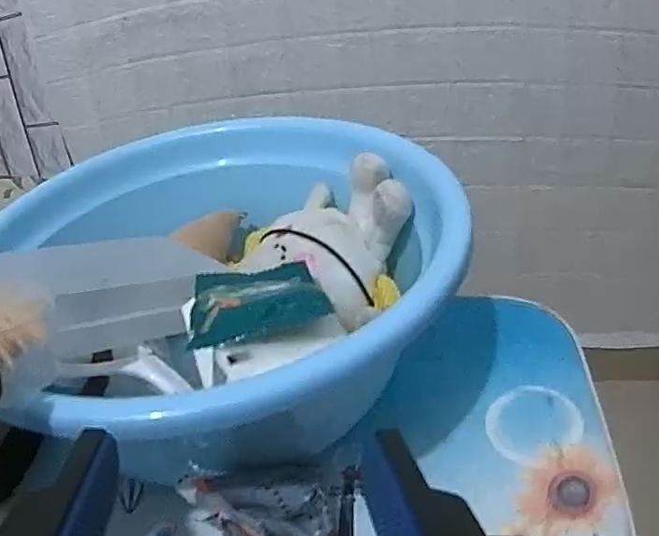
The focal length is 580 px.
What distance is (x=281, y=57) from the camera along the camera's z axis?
0.722 m

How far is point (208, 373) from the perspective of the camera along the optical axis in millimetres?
190

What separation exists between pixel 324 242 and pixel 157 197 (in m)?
0.135

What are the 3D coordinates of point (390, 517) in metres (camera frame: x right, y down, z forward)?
(0.012, 0.046, 0.099)

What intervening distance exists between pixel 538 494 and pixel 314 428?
4.12 inches

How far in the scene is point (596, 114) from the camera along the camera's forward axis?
701 millimetres

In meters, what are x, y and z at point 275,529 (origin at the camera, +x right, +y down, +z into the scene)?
(-0.018, 0.096, 0.196)

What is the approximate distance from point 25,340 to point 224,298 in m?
0.071

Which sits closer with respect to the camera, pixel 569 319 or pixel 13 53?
pixel 13 53

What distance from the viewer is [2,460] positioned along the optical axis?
234mm

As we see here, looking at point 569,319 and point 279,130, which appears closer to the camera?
point 279,130

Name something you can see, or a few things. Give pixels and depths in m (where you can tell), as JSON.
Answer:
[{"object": "crumpled clear wrapper", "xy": [274, 519]}, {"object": "bench", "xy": [527, 408], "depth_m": 0.267}, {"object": "blue basin", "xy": [247, 419], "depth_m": 0.159}]

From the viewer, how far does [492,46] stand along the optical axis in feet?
2.212

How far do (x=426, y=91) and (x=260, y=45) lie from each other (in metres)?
0.227

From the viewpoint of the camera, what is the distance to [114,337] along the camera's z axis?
19.6cm

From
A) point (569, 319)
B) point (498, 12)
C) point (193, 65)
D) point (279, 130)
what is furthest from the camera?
point (569, 319)

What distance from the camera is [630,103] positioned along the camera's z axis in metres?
0.681

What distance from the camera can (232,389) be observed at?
16.1 cm
